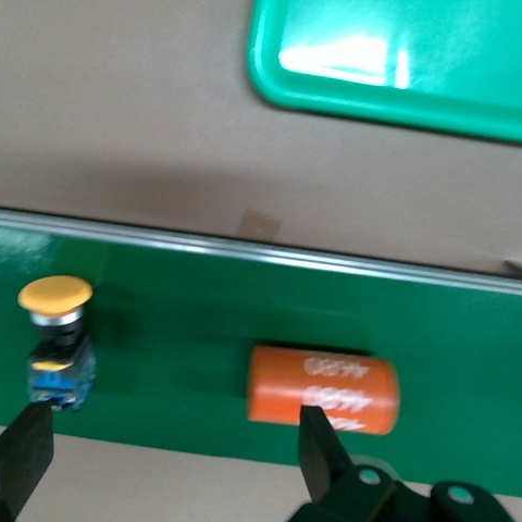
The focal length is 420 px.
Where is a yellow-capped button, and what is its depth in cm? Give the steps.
Pixel: (56, 296)
Endpoints: (18, 300), (92, 292)
Apparent span = √((92 - 18)² + (300 - 292)²) = 74 px
True span ≈ 4.0 cm
Depth = focal length · true span / apparent span = 420 · 4.0 / 74 = 22.7 cm
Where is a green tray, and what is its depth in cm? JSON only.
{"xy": [463, 65], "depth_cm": 27.0}
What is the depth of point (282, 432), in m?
0.28
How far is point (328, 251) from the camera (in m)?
0.32
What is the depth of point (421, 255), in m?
0.31
